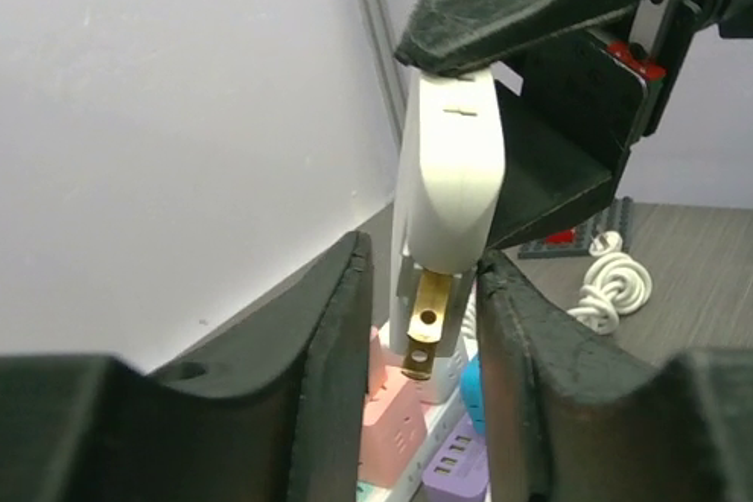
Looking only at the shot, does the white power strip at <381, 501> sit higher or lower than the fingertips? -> lower
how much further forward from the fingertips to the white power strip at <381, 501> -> 3.9 cm
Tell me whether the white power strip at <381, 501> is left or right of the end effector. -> left
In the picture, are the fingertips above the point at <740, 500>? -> yes
